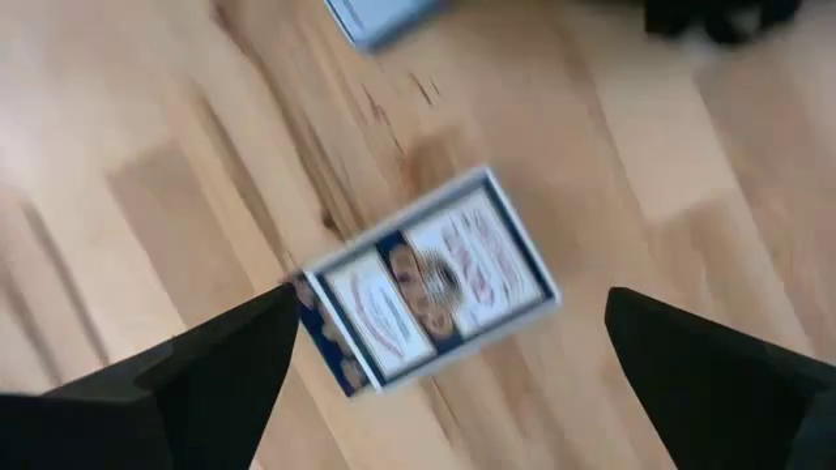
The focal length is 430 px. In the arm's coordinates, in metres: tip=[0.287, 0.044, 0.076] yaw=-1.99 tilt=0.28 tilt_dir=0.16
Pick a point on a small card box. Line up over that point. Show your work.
Small card box: pixel (425, 277)
Going straight down, the gripper lands at: (465, 260)
Error right in the image ≈ -0.016 m
Error up in the image ≈ -0.007 m
Image right, in the arm's axes = (cos(yaw), sin(yaw)) = (cos(-1.99), sin(-1.99)) = (-0.407, -0.913)
Image up, in the arm's axes = (-sin(yaw), cos(yaw)) = (0.913, -0.407)
Move = error right × image right + error up × image up = -0.016 × (-0.407, -0.913) + (-0.007) × (0.913, -0.407) = (0.000, 0.017) m
Target = tip + move = (0.287, 0.044) + (0.000, 0.017) = (0.287, 0.061) m
Length of the move = √(0.000² + 0.017²) = 0.017 m
Already lined up (within 0.02 m)? 0.017 < 0.02, so yes
